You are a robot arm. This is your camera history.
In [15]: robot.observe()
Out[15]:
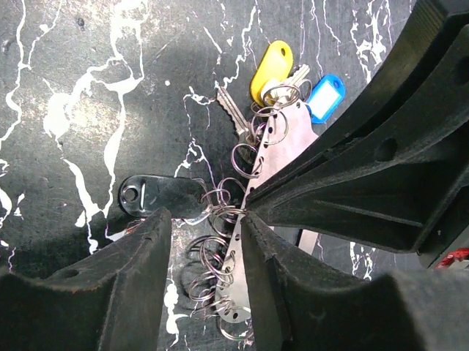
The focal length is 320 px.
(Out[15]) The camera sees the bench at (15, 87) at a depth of 12.7cm.
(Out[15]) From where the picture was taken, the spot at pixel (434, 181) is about 12.5cm away.
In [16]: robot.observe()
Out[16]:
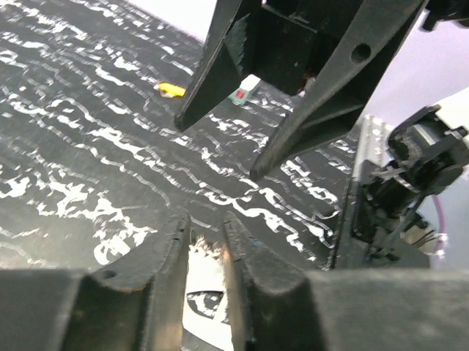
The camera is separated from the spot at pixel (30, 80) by 40.7cm.
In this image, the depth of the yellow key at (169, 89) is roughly 51.3cm.
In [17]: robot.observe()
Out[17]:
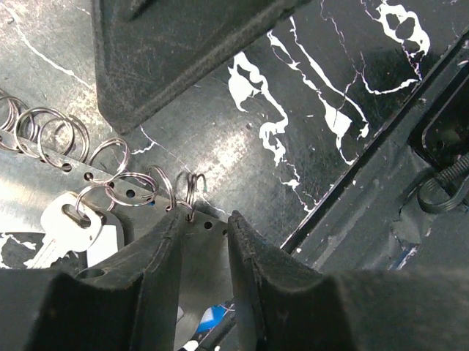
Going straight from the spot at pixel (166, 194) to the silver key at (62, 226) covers 5.0cm.
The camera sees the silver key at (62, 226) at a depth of 13.6cm.
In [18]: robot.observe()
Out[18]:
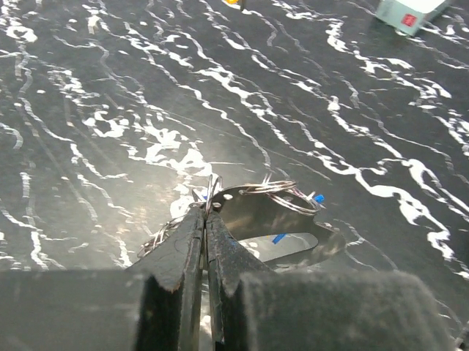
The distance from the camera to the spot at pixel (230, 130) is 31.5cm.
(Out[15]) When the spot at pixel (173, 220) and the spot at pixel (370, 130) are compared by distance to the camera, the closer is the spot at pixel (370, 130).
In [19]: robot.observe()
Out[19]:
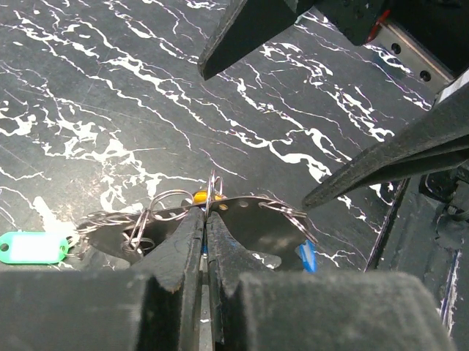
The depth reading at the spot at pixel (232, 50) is 16.7cm.
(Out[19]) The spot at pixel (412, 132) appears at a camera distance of 11.7cm.
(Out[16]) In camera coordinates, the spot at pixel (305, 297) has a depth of 4.3cm.
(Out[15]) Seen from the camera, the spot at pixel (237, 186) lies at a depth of 19.8cm.
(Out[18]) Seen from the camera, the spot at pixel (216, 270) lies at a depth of 7.9cm.
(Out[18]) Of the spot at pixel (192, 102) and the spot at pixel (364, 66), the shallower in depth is the spot at pixel (192, 102).
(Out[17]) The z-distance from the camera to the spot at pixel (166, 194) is 15.7cm.
